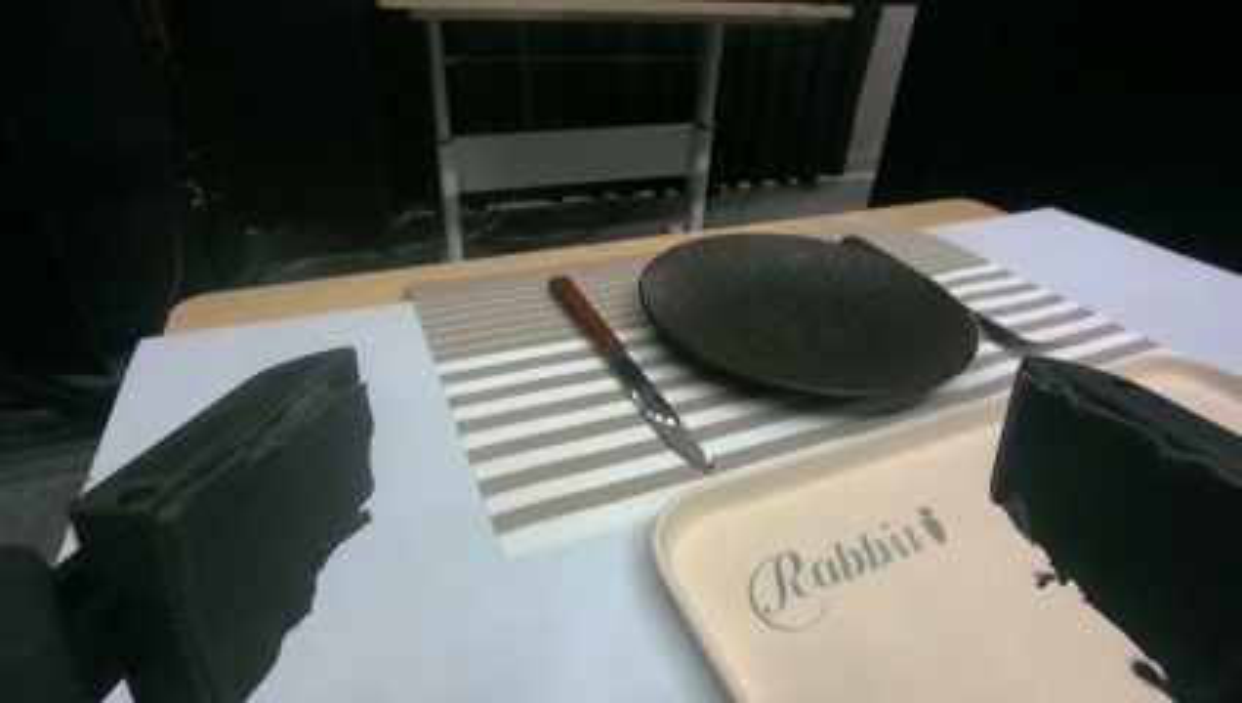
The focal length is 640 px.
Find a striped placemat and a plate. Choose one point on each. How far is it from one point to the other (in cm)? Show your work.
Striped placemat: pixel (575, 467), depth ≈ 29.9 cm
Plate: pixel (795, 311), depth ≈ 42.0 cm
Difference in the image plane ≈ 15.8 cm
Depth difference = 42.0 − 29.9 = 12.1 cm
Total distance = √(difference in the image plane² + depth difference²) = √(15.8² + 12.1²) = 19.9 cm
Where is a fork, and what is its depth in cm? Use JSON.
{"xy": [997, 329], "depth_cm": 42.9}
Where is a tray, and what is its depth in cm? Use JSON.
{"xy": [848, 563], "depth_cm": 25.4}
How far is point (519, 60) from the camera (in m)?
1.789
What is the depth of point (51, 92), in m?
1.036
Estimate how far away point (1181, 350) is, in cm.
42.0
